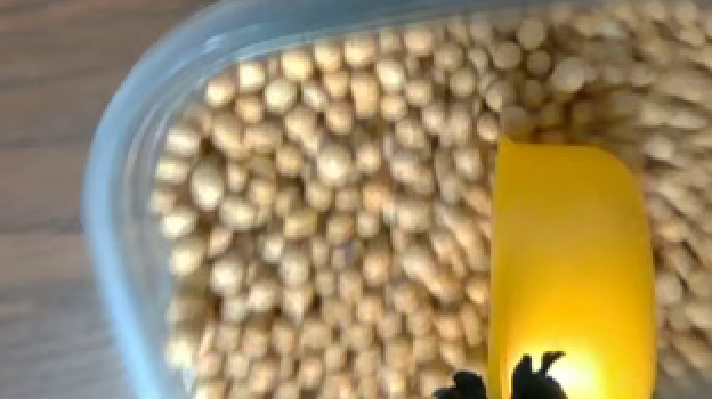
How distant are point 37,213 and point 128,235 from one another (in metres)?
0.089

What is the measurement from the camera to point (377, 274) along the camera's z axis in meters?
0.162

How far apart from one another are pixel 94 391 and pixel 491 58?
0.533ft

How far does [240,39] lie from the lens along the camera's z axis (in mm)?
140

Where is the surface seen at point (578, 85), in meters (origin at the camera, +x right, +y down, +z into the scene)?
(0.047, -0.024, 0.150)

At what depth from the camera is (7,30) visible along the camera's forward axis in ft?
0.693

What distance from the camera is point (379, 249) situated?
6.38 inches

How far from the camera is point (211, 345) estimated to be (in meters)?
0.159

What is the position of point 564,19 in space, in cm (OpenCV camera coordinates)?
(4.3, -3.7, 14.5)

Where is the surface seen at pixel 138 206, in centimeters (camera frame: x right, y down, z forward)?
(-4.0, 0.1, 15.0)

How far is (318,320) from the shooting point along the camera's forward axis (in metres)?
0.163

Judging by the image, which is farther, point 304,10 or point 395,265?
point 395,265

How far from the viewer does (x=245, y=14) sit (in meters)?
0.140

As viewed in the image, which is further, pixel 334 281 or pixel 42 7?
pixel 42 7

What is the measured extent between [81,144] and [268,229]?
0.276 ft

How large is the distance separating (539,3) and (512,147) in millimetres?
30

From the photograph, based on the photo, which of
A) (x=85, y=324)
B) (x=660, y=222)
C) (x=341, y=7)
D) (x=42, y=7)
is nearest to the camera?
(x=341, y=7)

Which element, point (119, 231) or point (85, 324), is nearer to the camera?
point (119, 231)

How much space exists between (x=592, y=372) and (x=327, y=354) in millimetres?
58

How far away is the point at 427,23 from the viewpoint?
14.9 cm

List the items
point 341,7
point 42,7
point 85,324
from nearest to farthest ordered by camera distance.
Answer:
point 341,7
point 42,7
point 85,324

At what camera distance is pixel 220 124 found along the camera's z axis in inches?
6.06
